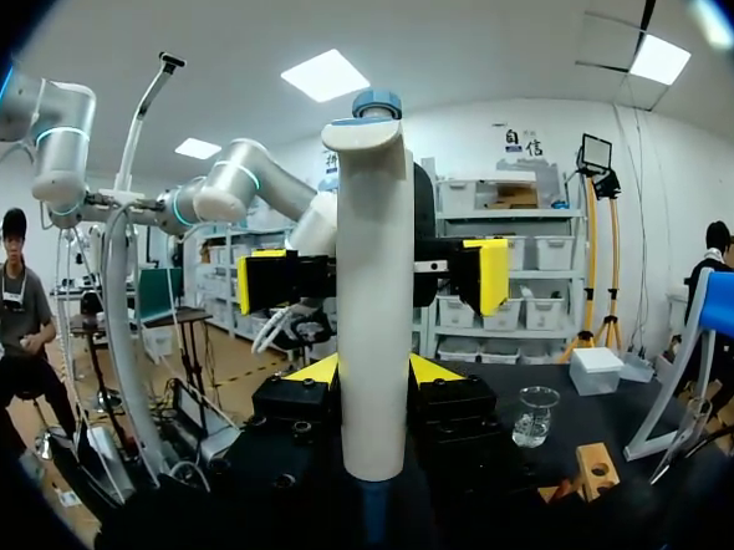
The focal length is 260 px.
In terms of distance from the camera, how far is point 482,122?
2.037m

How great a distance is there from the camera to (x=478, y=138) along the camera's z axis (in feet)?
6.795

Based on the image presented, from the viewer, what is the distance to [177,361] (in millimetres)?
2056

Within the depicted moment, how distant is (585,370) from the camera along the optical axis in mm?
367

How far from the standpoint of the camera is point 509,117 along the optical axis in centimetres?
190.1

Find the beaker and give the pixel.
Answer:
(534, 416)

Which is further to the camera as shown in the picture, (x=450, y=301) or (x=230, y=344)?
(x=230, y=344)

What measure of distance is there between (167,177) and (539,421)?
598.8cm

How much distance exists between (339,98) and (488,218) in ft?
6.092

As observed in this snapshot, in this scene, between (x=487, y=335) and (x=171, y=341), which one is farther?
(x=171, y=341)

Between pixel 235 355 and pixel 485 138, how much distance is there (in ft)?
11.015

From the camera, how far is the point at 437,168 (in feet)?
7.486

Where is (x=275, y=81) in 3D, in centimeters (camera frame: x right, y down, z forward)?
(-86.4, -175.6, 182.4)

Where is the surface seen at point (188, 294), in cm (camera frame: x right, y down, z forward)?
(-351.4, 42.6, 430.4)

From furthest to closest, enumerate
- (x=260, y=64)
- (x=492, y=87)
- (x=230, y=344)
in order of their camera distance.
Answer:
(x=230, y=344)
(x=492, y=87)
(x=260, y=64)

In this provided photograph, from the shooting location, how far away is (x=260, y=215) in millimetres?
2715

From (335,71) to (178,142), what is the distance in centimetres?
260.2

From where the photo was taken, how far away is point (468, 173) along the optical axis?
1.696 m
